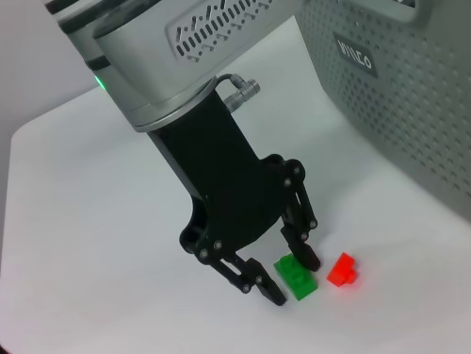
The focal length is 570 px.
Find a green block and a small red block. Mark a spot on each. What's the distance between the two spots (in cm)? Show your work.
Green block: pixel (295, 276), depth ~ 37.8 cm
Small red block: pixel (343, 274), depth ~ 36.2 cm
Gap in the image plane ~ 2.9 cm
Depth gap = 37.8 - 36.2 = 1.6 cm
Distance = sqrt(gap in the image plane**2 + depth gap**2) = sqrt(2.9**2 + 1.6**2) = 3.3 cm
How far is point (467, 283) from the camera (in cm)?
33.6
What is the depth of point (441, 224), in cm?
37.7
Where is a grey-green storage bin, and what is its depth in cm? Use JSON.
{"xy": [433, 79], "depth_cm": 30.2}
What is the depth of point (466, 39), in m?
0.254
